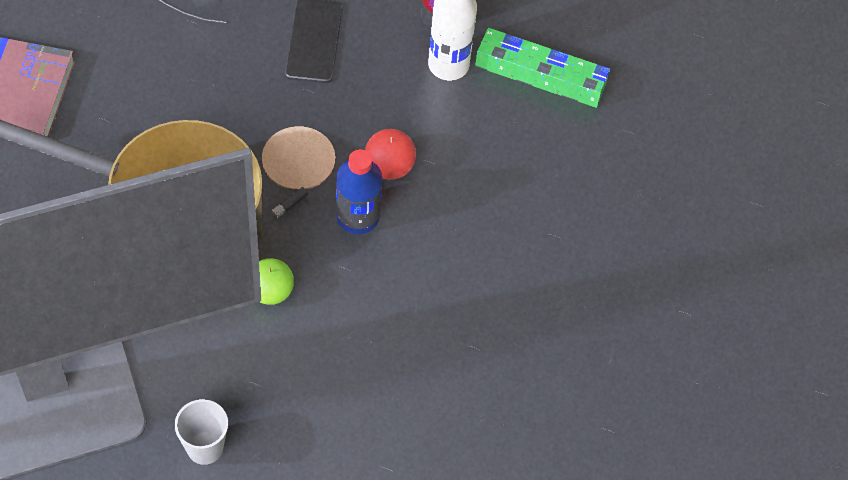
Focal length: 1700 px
Estimate how far from the lens pixel (321, 139) is. Use metres. Just the number.
2.39
What depth does the camera see the coaster at (298, 158) at? Use metres. Just the number.
2.37
distance from camera to the box at (542, 67)? Use metres. Just the number.
2.43
I'm wondering how far the plug at (290, 202) is from the phone at (313, 40). Use metres. Just the number.
0.28
What's the camera's distance to the plug at (290, 202)? Use metres. Just the number.
2.33
